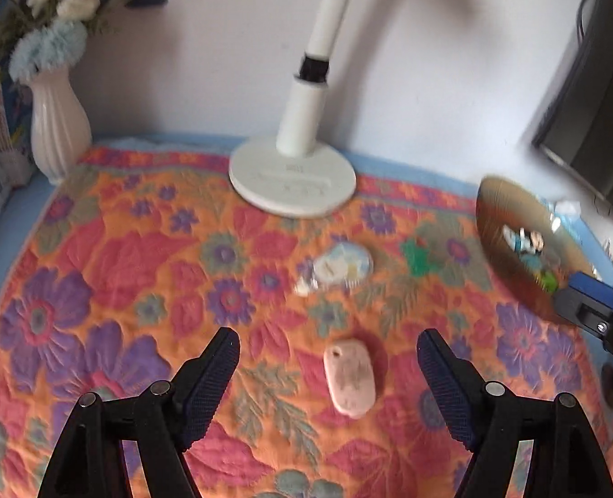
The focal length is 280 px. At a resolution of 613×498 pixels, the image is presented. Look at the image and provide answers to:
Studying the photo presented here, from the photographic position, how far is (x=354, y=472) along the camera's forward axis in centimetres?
13.6

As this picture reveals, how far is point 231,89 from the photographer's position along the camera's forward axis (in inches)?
13.02

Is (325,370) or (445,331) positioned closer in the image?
(325,370)

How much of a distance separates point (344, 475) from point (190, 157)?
0.35 metres

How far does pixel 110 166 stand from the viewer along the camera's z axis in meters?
0.27

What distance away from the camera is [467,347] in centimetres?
21.5

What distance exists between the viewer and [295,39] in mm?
282

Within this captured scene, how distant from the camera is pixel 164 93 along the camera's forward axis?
12.55 inches

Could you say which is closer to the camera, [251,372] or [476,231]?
[251,372]

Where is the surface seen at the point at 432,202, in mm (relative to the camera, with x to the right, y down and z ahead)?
(173, -66, 355)

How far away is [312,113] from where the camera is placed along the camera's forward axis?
29.0 cm

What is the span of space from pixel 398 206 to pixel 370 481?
0.972ft

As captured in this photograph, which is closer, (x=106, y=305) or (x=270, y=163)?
(x=106, y=305)

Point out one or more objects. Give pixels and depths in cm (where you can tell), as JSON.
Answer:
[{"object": "brown glass plate", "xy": [497, 209]}, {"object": "pale blue-white packet", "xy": [338, 268], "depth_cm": 22.8}]

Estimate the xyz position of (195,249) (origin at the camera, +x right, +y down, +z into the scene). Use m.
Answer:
(-0.096, 0.000, 0.228)

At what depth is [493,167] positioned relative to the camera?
1.433 ft

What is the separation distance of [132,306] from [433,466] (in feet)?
0.83

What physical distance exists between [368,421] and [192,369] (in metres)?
0.14
